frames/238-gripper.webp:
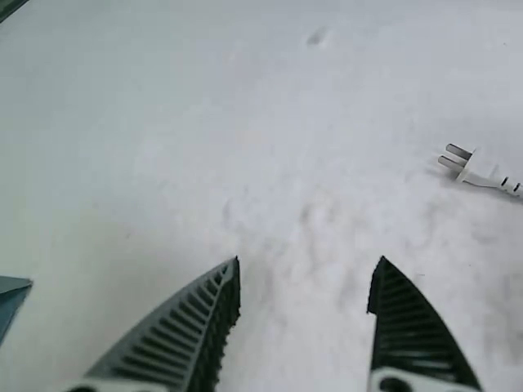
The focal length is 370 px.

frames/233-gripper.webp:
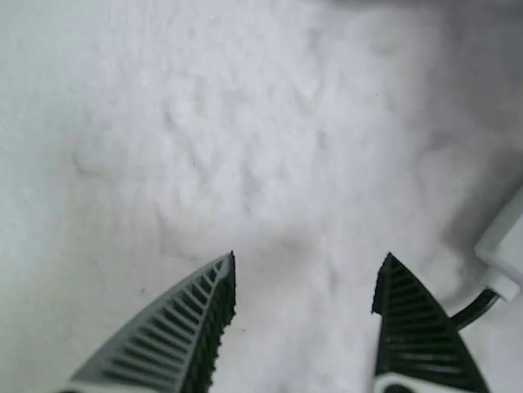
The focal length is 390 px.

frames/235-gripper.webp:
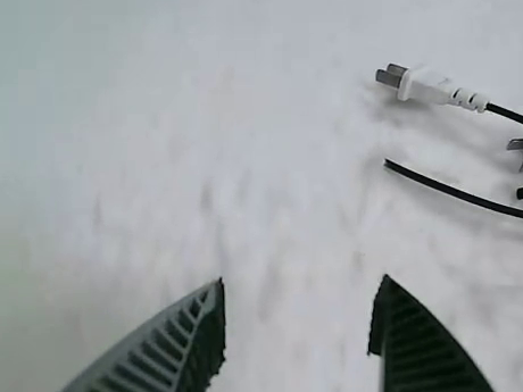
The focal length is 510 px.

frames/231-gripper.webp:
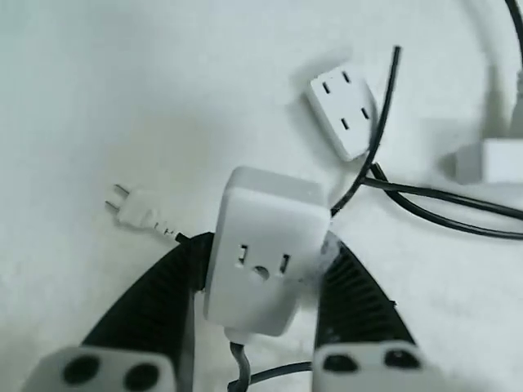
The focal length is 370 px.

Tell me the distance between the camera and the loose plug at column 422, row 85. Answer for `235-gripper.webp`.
Somewhere near 24.2 cm.

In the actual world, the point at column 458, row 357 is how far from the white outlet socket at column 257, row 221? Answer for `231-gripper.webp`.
I get 16.9 cm.

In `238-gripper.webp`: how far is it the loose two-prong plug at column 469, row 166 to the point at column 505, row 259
Best guess: 5.8 cm.

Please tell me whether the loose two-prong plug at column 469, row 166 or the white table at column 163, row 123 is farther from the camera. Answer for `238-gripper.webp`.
I think the white table.

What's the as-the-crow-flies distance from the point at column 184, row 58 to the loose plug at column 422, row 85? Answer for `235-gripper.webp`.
Roughly 12.6 cm.

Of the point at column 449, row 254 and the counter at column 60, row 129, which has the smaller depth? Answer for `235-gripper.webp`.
The point at column 449, row 254, by the look of it.

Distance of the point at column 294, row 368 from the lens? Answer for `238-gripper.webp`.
18.1 cm or so.

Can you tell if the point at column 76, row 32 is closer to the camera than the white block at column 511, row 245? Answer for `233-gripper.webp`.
no

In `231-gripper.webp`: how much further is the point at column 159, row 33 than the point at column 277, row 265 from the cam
By about 12.4 cm.

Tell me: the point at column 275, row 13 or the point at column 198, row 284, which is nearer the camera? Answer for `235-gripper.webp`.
The point at column 198, row 284, I think.

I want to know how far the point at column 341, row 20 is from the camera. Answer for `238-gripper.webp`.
Somewhere near 34.0 cm.

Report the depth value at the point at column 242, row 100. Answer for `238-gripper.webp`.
29.2 cm or so.

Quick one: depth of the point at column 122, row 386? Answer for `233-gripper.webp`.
Maybe 7.6 cm.

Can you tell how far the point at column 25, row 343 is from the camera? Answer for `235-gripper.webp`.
Roughly 20.5 cm.

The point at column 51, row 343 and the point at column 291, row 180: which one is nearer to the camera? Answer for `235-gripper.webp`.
The point at column 51, row 343 is closer.

